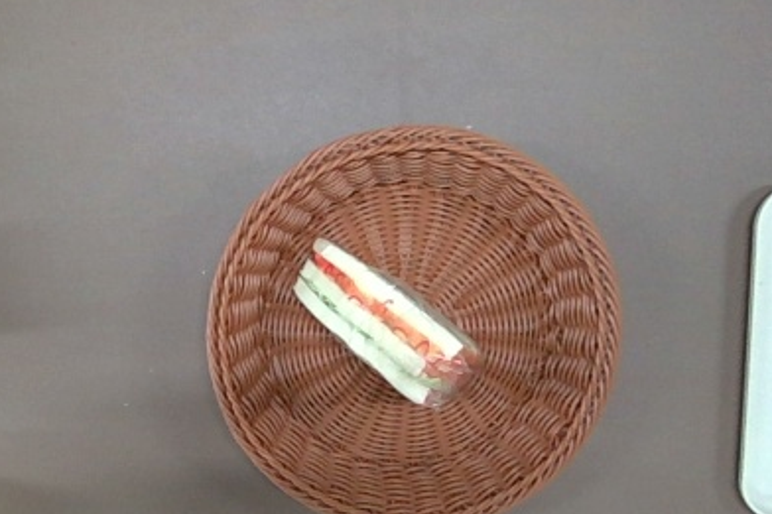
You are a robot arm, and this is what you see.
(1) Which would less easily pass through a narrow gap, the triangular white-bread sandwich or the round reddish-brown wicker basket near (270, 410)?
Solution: the round reddish-brown wicker basket
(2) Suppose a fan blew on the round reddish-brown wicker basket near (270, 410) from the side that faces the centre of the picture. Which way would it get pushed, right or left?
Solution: left
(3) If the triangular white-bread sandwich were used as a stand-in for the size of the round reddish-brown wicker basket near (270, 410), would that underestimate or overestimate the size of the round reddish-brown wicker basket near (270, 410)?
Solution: underestimate
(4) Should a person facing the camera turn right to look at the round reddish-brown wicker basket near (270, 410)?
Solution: yes
